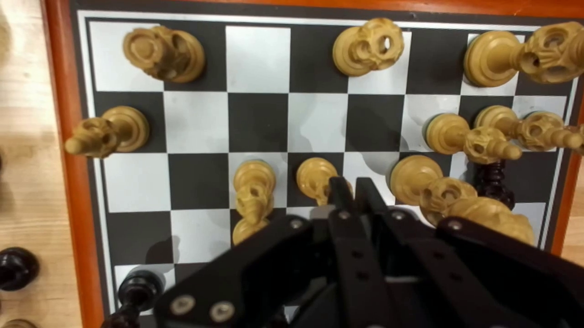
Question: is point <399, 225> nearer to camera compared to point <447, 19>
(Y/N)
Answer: Y.

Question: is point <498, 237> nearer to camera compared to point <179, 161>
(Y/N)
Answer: Y.

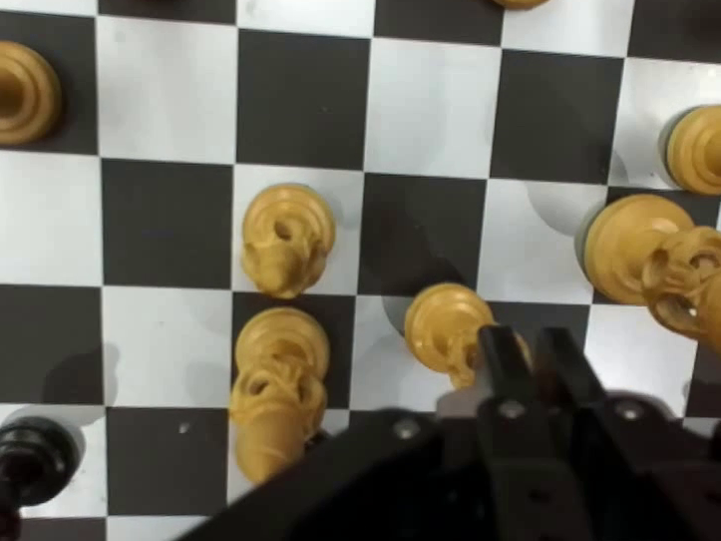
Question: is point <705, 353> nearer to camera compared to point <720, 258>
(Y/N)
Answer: N.

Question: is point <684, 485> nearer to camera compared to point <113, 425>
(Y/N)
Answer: Y.

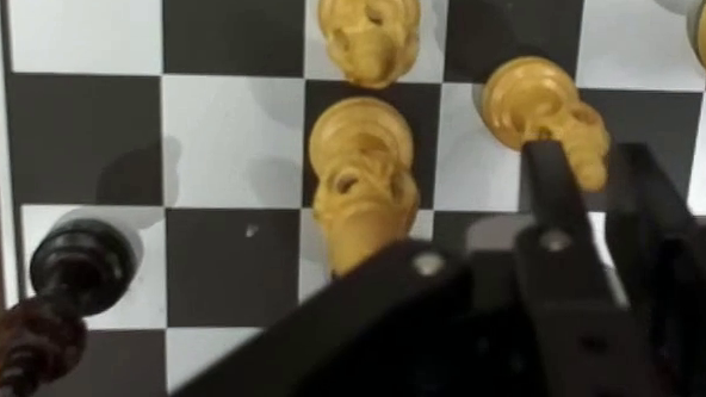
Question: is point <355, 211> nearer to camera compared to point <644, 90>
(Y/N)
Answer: Y.

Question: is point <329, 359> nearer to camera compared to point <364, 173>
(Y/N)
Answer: Y.

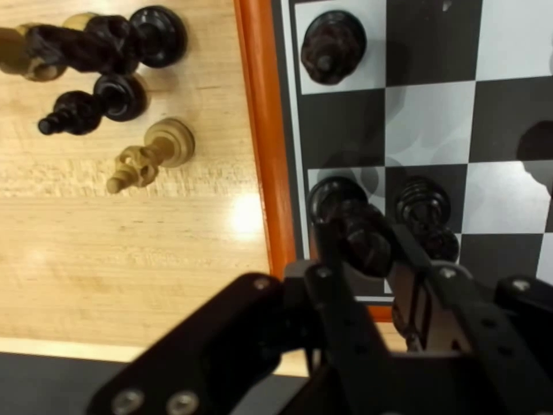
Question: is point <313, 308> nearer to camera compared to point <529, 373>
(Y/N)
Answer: N.

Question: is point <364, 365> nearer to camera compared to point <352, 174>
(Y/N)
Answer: Y.

